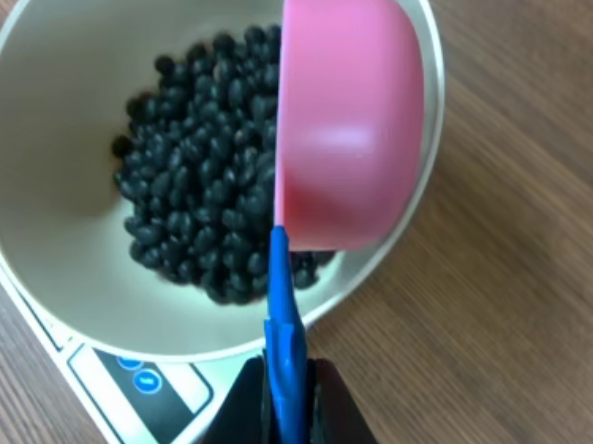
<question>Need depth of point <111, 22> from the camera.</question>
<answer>roughly 213 mm</answer>
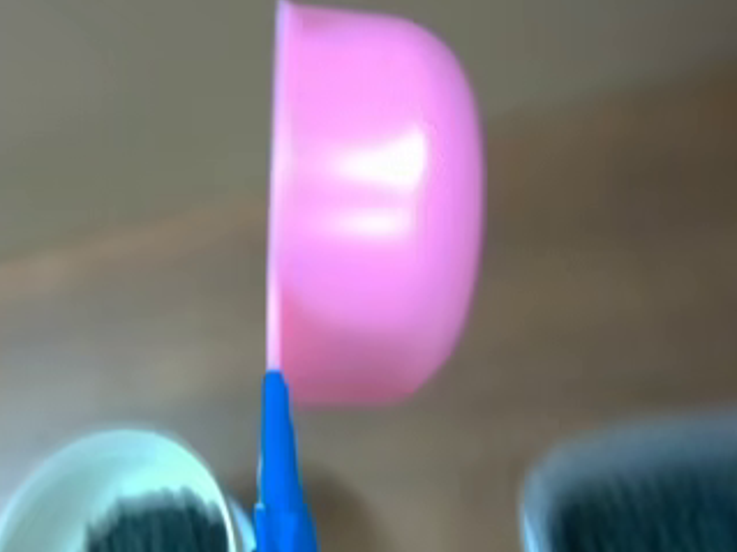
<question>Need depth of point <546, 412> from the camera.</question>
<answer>roughly 512 mm</answer>
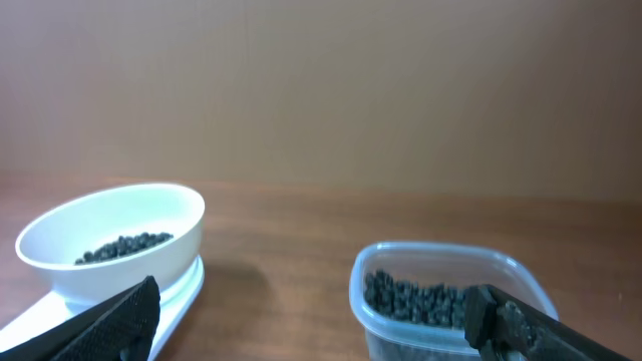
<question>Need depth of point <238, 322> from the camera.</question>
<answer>roughly 335 mm</answer>
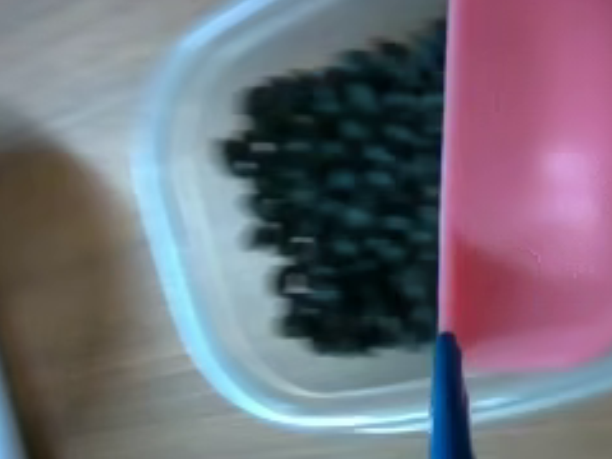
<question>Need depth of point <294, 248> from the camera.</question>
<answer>roughly 254 mm</answer>
